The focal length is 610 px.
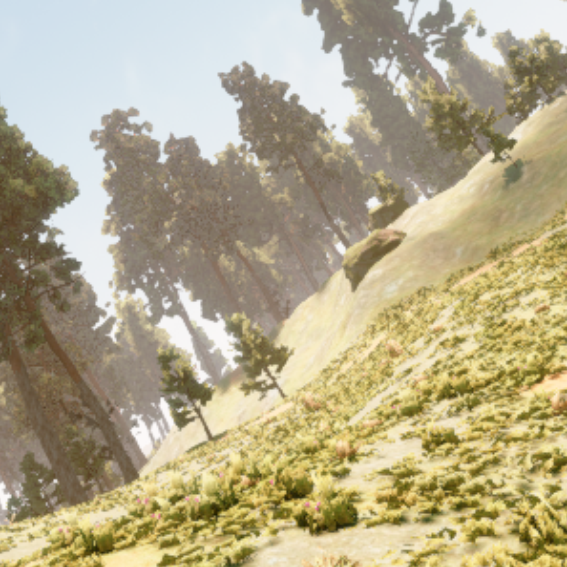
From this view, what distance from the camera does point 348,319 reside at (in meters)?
43.5

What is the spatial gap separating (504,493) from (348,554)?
2143 mm

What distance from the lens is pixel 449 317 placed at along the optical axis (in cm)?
2014

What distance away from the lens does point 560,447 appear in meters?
8.32

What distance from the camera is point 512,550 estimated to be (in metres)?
5.74

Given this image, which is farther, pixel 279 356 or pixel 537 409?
pixel 279 356

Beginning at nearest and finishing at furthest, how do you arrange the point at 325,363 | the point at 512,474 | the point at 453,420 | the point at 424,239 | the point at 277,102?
the point at 512,474
the point at 453,420
the point at 325,363
the point at 424,239
the point at 277,102

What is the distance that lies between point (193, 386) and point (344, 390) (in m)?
13.2

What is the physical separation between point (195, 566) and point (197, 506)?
1.84m

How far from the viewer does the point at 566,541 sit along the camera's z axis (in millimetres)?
5621

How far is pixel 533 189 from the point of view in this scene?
132 ft

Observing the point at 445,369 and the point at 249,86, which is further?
the point at 249,86

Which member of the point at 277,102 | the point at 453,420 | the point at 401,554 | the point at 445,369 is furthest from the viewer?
the point at 277,102

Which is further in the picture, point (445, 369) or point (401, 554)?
point (445, 369)

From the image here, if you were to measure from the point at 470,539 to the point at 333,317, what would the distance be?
56776mm

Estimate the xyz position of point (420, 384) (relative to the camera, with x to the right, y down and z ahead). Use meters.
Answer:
(2.91, 2.18, 13.79)

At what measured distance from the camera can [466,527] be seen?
619 cm

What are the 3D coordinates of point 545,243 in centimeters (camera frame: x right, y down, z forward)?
(1038, -168, 2582)

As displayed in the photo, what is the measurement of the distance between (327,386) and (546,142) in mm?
26057

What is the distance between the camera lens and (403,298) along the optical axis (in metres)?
38.5

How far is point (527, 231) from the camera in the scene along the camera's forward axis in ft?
118

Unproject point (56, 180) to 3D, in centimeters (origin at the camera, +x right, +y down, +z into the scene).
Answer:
(-1689, -764, 4332)

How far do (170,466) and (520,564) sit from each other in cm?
2523
